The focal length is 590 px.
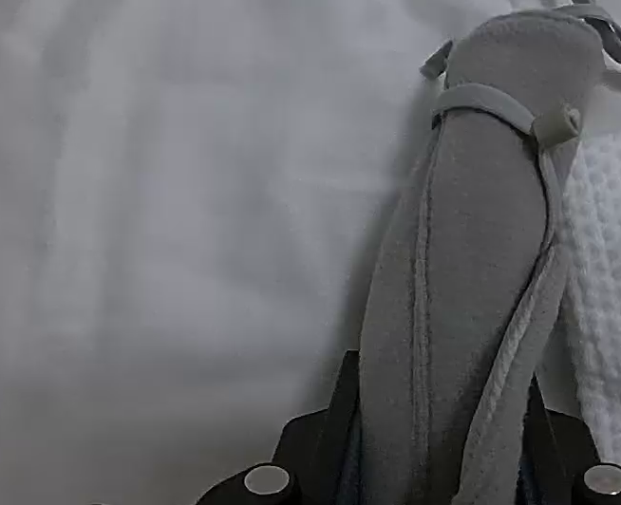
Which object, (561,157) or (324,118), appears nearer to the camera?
(561,157)

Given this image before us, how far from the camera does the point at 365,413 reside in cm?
9.0

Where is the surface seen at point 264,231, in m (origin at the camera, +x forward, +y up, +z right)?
(0.138, 0.005, -0.011)

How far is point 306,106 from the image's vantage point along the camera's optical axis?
14.3 centimetres

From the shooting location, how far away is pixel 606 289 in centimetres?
11.9

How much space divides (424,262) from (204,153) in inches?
2.98

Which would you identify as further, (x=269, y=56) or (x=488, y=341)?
(x=269, y=56)

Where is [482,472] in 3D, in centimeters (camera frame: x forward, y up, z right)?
(7.5, -3.1, 2.3)

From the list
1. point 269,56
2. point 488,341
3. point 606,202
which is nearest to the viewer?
point 488,341

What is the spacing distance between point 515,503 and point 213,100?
11.8 centimetres

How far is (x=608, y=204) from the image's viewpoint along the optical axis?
0.123 m

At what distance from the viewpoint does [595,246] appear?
0.399 feet

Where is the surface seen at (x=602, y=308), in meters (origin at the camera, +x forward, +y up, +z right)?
(0.118, -0.013, 0.064)

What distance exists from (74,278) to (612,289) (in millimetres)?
131

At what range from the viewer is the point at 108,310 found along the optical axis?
0.457 feet

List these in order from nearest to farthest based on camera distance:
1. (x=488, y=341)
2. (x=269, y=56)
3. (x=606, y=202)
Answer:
(x=488, y=341) → (x=606, y=202) → (x=269, y=56)

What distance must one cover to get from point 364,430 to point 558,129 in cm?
6.1

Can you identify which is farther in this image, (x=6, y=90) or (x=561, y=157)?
(x=6, y=90)

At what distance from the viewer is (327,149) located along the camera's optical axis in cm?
14.0

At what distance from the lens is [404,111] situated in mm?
139

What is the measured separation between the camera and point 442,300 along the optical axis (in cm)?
8.7

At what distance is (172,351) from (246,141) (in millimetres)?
54
